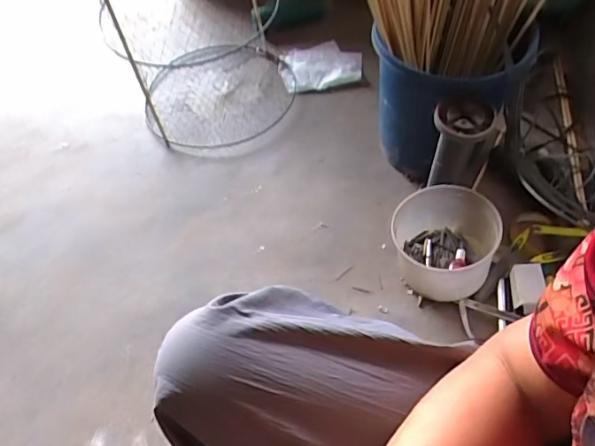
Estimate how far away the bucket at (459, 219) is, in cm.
83.2
